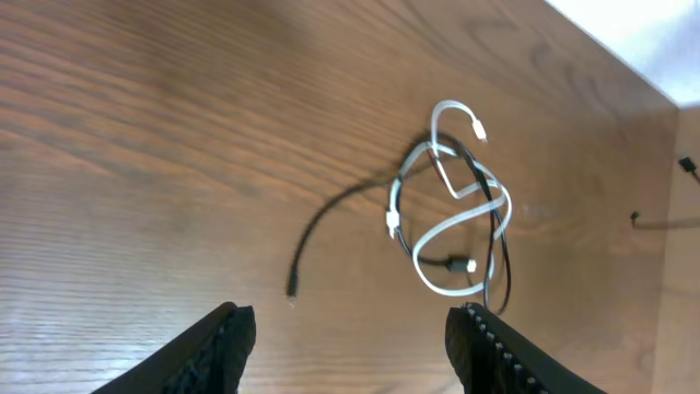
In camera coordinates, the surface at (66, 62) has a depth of 23.3 cm.
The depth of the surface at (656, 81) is 70.3 cm.
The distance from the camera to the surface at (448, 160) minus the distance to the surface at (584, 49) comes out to -15.6 cm.
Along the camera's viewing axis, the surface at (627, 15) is 52.7 cm out.
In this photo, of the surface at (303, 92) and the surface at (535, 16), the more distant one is the surface at (535, 16).
